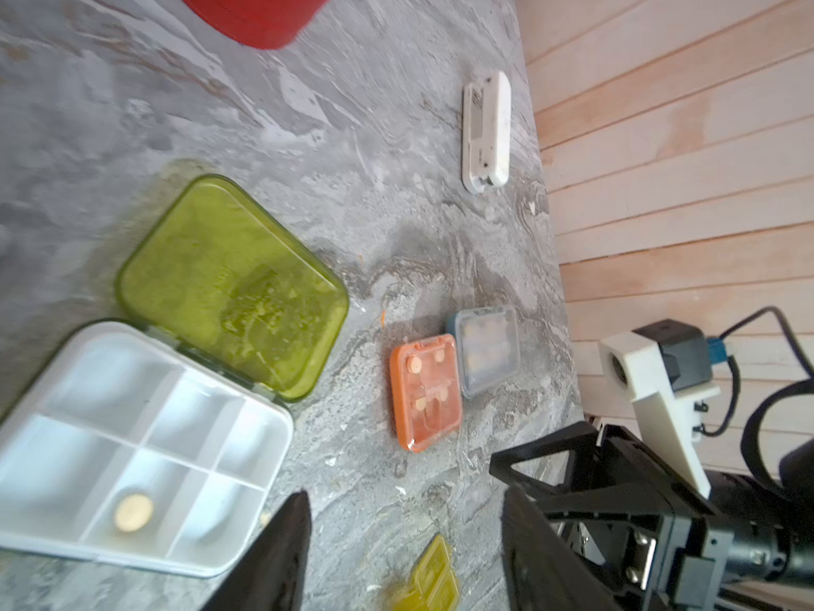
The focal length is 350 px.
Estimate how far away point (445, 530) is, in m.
0.281
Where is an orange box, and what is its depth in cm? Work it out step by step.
Position in the image: (423, 362)
Edges: (421, 340), (431, 443)
Apparent size = √((431 − 421)² + (443 − 340)²) = 103 px
Actual size ≈ 6.9 cm
Depth = focal length × actual size / apparent size = 350 × 6.9 / 103 = 23.4 cm
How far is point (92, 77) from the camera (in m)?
0.135
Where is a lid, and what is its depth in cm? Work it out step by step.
Position in the image: (220, 278)
Edges: (151, 232), (338, 333)
Apparent size = √((338 − 151)² + (333 − 232)²) = 213 px
Actual size ≈ 10.0 cm
Depth = focal length × actual size / apparent size = 350 × 10.0 / 213 = 16.4 cm
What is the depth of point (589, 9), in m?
0.505
